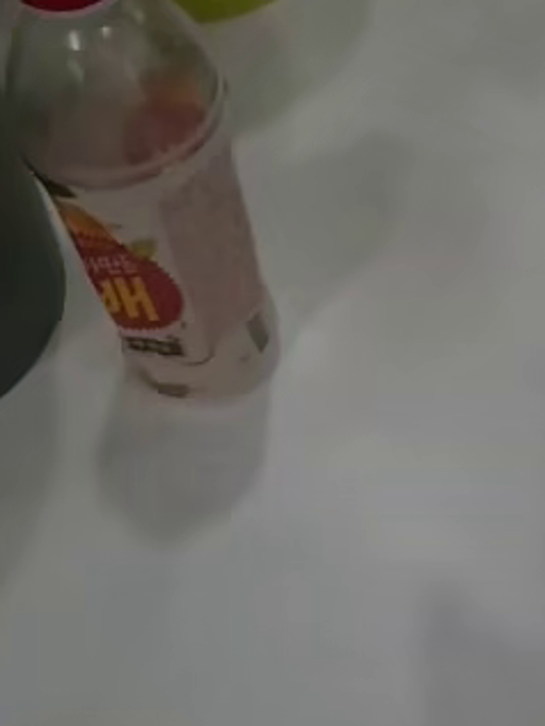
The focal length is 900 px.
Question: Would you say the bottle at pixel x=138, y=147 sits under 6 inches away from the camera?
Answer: no

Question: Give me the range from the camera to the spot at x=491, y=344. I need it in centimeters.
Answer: The z-distance from the camera to the spot at x=491, y=344 is 39.5 centimeters.

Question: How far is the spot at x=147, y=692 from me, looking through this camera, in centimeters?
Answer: From the lens, the spot at x=147, y=692 is about 33.8 centimeters away.

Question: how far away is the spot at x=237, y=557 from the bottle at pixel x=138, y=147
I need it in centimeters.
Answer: The spot at x=237, y=557 lies at a distance from the bottle at pixel x=138, y=147 of about 16.7 centimeters.

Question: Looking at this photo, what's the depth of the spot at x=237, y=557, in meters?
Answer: The spot at x=237, y=557 has a depth from the camera of 0.361 meters.

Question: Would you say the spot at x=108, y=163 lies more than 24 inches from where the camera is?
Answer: no

